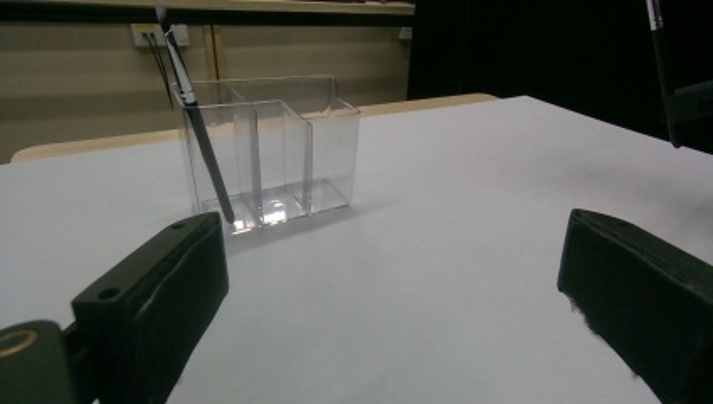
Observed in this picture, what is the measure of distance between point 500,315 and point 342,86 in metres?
1.69

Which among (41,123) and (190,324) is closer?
(190,324)

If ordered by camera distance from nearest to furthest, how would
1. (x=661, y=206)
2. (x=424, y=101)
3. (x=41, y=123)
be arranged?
(x=661, y=206)
(x=424, y=101)
(x=41, y=123)

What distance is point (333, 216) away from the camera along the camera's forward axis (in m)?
0.31

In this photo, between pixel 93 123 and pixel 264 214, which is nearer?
pixel 264 214

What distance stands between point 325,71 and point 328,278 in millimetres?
1596

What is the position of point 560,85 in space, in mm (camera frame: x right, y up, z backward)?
(655, 376, -1167)

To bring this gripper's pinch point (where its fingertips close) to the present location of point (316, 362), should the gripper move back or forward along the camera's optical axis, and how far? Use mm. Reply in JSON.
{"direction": "forward", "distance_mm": 81}

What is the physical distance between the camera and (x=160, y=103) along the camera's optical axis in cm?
135.5

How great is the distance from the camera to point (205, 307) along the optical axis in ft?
0.26

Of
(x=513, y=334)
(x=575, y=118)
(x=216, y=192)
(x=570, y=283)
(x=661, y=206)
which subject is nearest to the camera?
(x=570, y=283)

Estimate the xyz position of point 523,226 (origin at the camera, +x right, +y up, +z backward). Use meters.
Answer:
(0.148, -0.022, -0.323)

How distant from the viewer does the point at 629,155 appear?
0.49m

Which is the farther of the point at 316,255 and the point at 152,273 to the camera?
the point at 316,255

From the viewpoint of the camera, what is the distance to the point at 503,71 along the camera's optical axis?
1.38 metres

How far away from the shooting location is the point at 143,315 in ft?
0.19

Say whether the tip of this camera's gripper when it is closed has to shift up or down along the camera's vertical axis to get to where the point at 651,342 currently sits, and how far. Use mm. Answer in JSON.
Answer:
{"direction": "down", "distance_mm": 18}

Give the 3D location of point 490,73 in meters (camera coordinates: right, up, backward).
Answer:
(0.524, 0.508, -1.435)

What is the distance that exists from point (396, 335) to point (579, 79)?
3.933 feet

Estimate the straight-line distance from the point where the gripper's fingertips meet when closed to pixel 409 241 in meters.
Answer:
0.18

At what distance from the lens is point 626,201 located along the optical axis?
0.38m

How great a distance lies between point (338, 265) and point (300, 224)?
0.06 m

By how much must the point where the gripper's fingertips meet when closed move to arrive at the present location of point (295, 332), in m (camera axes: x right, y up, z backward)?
(-0.046, -0.068, -0.097)

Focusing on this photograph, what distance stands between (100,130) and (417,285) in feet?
4.74

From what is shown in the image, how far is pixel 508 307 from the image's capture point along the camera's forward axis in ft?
0.79

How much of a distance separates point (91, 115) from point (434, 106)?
3.977 ft

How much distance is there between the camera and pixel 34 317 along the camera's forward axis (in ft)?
0.68
